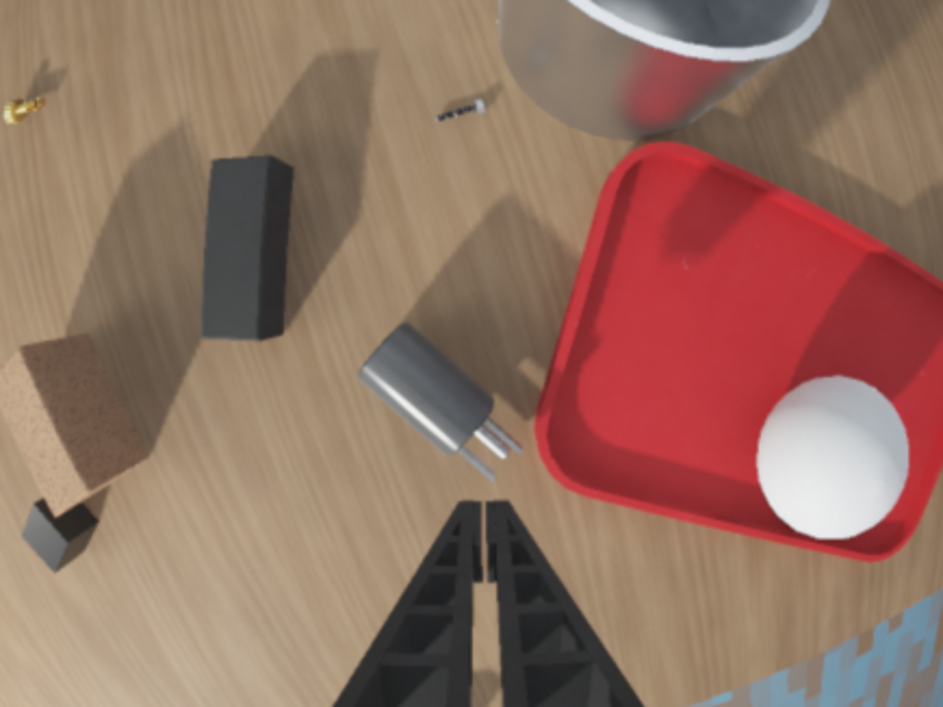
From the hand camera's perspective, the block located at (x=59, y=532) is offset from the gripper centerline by 2.9 cm down.
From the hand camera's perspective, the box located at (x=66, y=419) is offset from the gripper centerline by 2.5 cm up.
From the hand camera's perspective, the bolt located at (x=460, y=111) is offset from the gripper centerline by 12.5 cm up.
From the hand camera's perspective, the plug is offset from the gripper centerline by 3.1 cm up.
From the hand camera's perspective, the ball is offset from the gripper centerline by 1.9 cm up.
